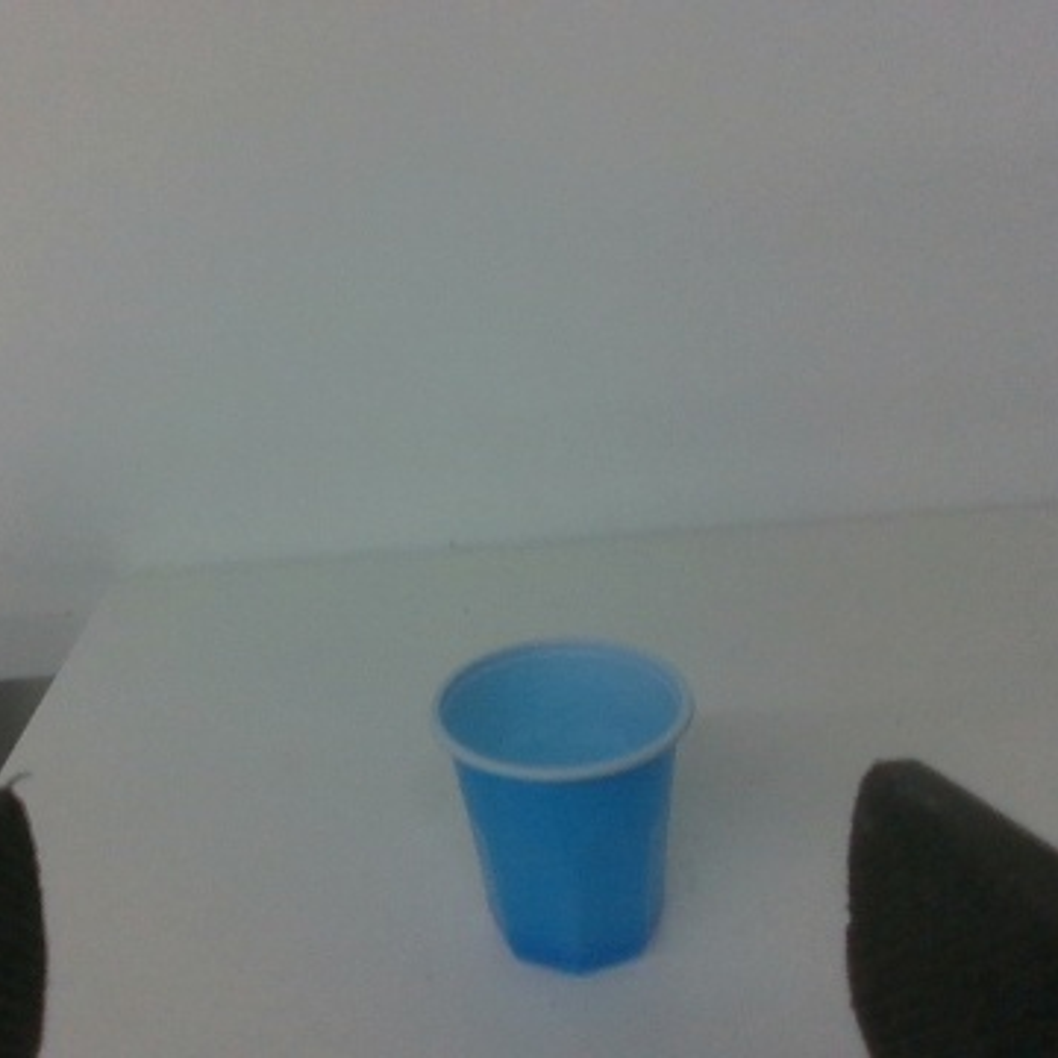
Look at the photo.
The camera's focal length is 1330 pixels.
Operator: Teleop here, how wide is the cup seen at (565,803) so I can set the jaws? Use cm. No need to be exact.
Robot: approximately 5 centimetres
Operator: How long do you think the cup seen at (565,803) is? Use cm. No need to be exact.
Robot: approximately 9 centimetres
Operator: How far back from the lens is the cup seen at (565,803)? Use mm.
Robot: approximately 339 millimetres
